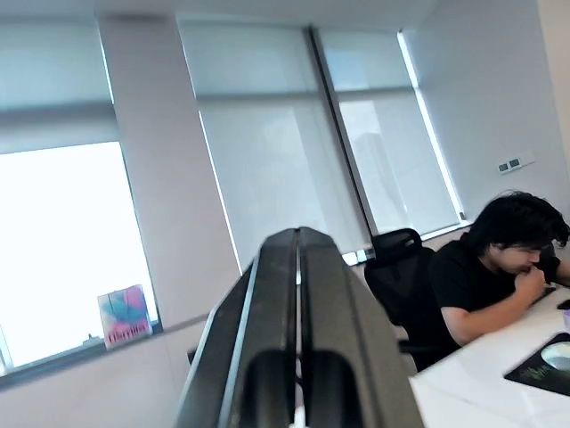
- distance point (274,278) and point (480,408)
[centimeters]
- 69.4 cm.
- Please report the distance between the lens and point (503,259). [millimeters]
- 892 mm.
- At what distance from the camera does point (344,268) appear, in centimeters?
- 7.1 cm.
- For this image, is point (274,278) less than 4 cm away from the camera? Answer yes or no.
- No.
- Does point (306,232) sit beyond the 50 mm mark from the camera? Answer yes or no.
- Yes.
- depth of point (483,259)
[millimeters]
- 946 mm.
